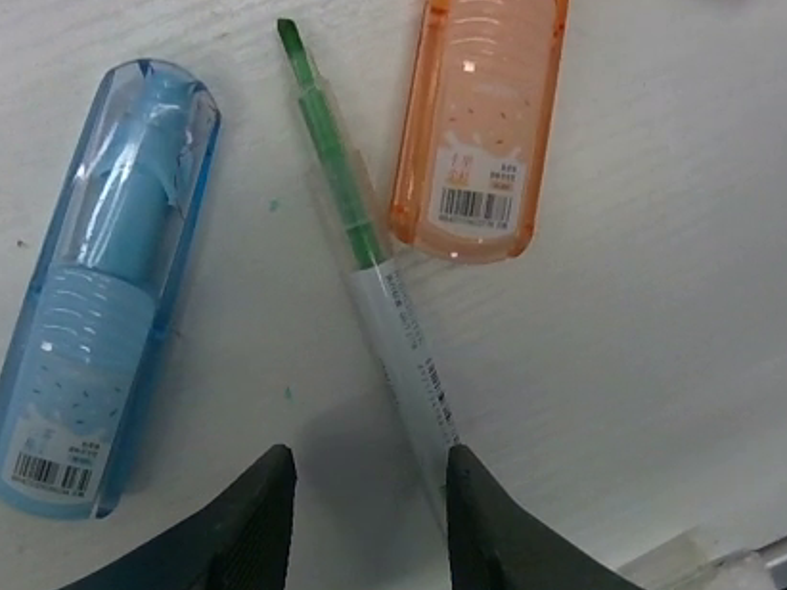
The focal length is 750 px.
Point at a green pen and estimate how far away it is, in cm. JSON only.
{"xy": [349, 205], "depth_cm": 14.1}
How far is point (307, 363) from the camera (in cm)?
15.2
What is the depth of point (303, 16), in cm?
13.2
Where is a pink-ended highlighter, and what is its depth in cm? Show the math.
Pixel: (470, 177)
Edges: (415, 72), (555, 93)
Apparent size = √((555 − 415)² + (93 − 72)²) = 142 px
Real size ≈ 2.5 cm
Distance = focal length × real size / apparent size = 750 × 2.5 / 142 = 13.2 cm
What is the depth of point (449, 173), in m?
0.133
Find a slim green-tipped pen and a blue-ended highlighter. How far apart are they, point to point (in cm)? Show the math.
Slim green-tipped pen: pixel (341, 167), depth ≈ 13.9 cm
Blue-ended highlighter: pixel (69, 407), depth ≈ 13.3 cm
Gap across the image ≈ 6.6 cm
Depth gap = 13.9 − 13.3 = 0.6 cm
Straight-line distance = √(gap across the image² + depth gap²) = √(6.6² + 0.6²) = 6.6 cm
